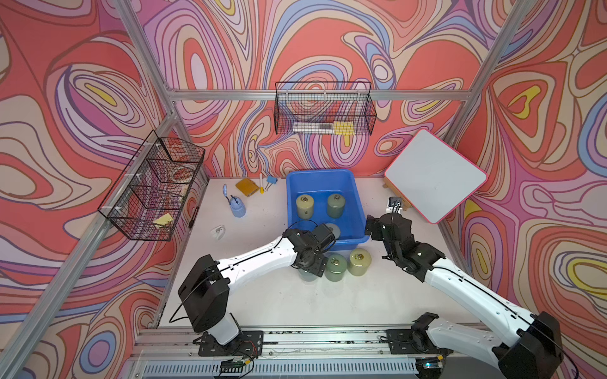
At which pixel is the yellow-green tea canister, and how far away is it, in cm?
(360, 258), 83.6 cm
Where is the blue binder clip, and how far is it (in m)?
(271, 180), 1.207 m
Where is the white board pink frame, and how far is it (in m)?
(434, 178), 1.143 m
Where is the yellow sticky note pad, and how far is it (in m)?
(248, 187), 1.173 m
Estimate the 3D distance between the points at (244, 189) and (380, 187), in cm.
69.7
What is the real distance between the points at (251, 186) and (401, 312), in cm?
84.8
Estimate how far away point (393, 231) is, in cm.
58.6
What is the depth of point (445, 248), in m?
0.972
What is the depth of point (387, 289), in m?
0.867
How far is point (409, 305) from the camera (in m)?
0.830
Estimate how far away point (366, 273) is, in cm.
90.3
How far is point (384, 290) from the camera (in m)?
0.861
